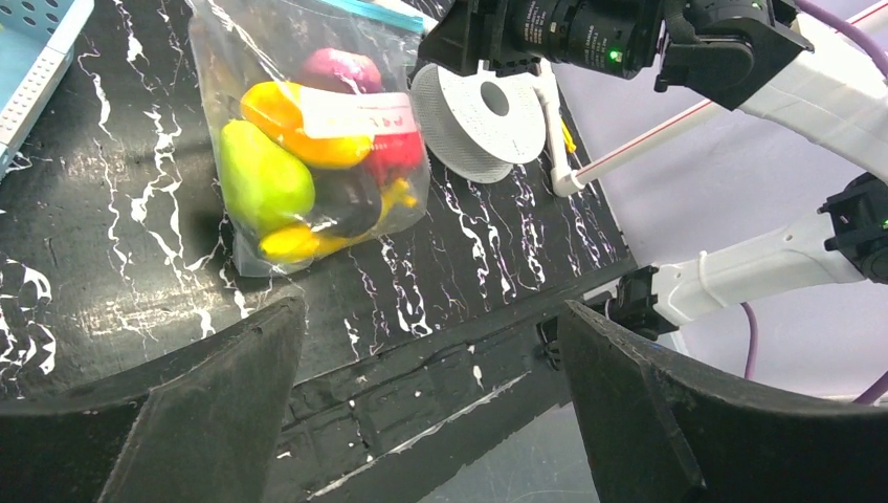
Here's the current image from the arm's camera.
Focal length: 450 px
1. Left or right: which way must the jaws travel to line up with the red apple @ (337, 70)?
left
2. How far forward of the tool tip is the green pear, along the tool axis?
18.1 centimetres
3. Figure out whether the green pear lies left or right of the hand.
left
4. How far to go forward till I'm level with the red apple @ (337, 70)?
29.9 centimetres
